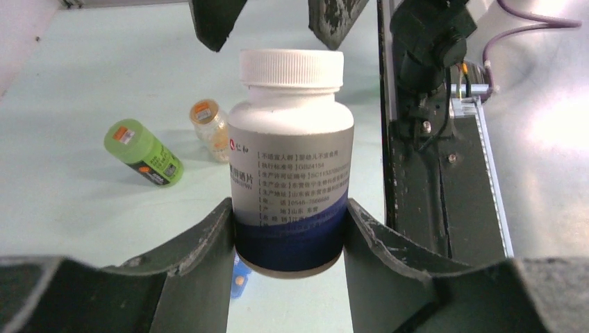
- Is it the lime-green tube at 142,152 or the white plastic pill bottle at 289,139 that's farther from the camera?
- I think the lime-green tube.
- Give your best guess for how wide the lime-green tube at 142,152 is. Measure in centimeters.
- Somewhere near 4.9 cm.
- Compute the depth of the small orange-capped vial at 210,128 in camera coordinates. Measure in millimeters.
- The small orange-capped vial at 210,128 sits about 370 mm away.
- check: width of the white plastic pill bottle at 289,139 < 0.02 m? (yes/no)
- No.
